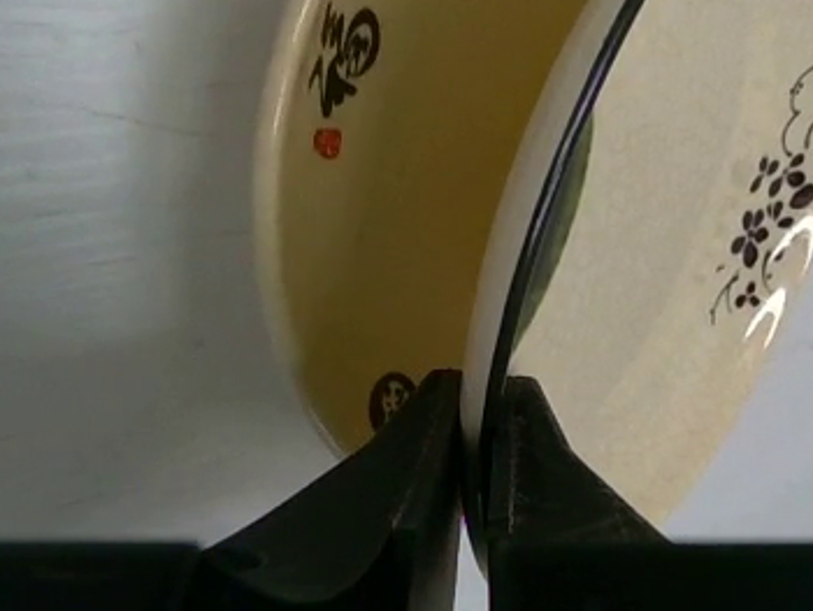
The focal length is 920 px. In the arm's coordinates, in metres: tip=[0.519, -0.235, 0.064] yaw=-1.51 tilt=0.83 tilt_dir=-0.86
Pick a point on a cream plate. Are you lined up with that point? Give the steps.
Cream plate: at (653, 238)
Where the gripper would land if lowered vertically: (391, 338)
Offset right in the picture: about 0.065 m
Offset up in the picture: about 0.005 m
Picture right, in the arm's axes = (cos(yaw), sin(yaw)) = (cos(-1.51), sin(-1.51)) = (0.061, -0.998)
Picture up, in the arm's axes = (-sin(yaw), cos(yaw)) = (0.998, 0.061)
Move = offset right * picture right + offset up * picture up = 0.065 * (0.061, -0.998) + 0.005 * (0.998, 0.061) = (0.009, -0.065) m
Target = tip + move = (0.519, -0.235) + (0.009, -0.065) = (0.528, -0.300) m
Length of the move = sqrt(0.009^2 + (-0.065)^2) = 0.066 m
Lined up (within 0.02 m)? 0.066 >= 0.02, so no
